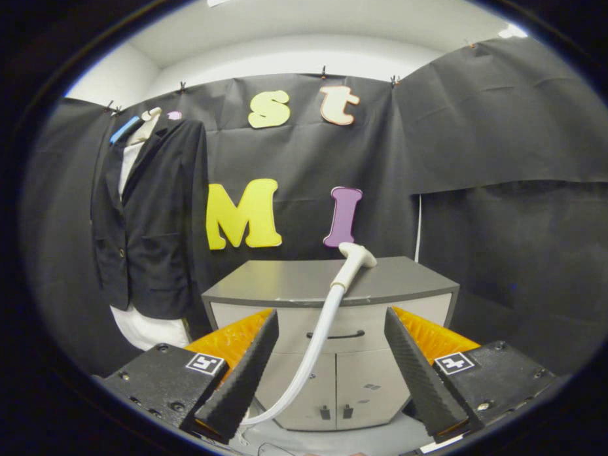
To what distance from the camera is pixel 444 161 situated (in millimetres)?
610

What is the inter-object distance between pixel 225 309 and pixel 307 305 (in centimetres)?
16.8

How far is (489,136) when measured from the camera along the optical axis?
38.7cm

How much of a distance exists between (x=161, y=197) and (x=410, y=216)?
2.982ft

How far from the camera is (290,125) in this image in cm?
85.6

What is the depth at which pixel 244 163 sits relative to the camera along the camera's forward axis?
2.804ft

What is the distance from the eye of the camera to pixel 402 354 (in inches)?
3.52

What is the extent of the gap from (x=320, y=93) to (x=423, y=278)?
1014 mm

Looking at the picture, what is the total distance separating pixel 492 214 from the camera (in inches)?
18.07

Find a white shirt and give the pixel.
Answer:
(129, 163)

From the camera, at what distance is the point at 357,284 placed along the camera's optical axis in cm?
43.3

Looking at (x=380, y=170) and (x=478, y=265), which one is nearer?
(x=478, y=265)

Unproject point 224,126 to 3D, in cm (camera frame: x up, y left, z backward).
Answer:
(54.4, 39.7, -84.1)

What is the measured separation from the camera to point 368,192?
35.59 inches

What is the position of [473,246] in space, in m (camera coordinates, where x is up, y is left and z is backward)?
(-0.076, -0.573, -0.546)

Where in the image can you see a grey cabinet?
(329, 284)

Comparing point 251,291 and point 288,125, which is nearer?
point 251,291

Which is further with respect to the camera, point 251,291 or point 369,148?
point 369,148

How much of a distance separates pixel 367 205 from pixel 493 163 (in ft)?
1.931
